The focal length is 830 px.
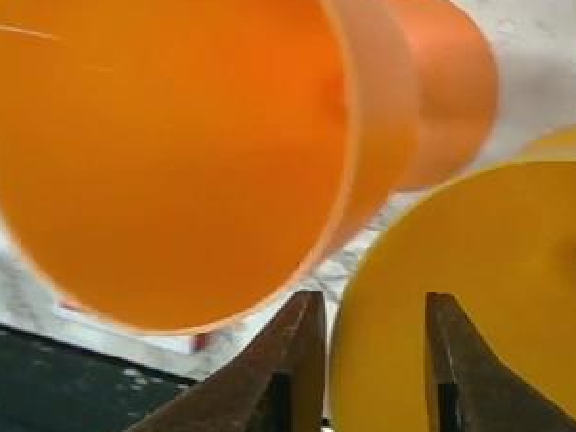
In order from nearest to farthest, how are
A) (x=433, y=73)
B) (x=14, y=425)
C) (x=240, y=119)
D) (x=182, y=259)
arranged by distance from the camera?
(x=182, y=259) → (x=240, y=119) → (x=433, y=73) → (x=14, y=425)

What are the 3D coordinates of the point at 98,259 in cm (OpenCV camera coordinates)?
(-3.8, 0.9, 17.8)

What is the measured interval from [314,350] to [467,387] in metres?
0.037

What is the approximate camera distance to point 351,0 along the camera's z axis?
153 millimetres

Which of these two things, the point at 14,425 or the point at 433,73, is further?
the point at 14,425

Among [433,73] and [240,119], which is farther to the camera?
[433,73]

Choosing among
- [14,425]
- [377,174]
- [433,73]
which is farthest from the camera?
[14,425]

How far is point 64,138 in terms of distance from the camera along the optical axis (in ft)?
0.608

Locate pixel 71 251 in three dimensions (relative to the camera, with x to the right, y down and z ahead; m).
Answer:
(-0.043, 0.007, 0.177)

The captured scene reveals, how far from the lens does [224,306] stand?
161mm

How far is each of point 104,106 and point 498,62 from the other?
154 mm

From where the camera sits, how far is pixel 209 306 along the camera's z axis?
0.164 meters

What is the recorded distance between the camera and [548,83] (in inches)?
11.18

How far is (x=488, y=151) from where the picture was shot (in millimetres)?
296

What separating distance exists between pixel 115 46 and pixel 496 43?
0.151 metres

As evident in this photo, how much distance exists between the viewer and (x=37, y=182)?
18.0 cm

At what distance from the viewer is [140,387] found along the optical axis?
1.231 ft

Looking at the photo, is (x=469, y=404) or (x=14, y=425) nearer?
(x=469, y=404)

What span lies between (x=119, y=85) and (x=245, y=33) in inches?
1.62

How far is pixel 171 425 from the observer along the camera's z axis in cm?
9.2

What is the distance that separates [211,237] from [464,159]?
13.4 cm

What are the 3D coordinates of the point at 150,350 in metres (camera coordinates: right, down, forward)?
(-0.057, 0.058, 0.369)
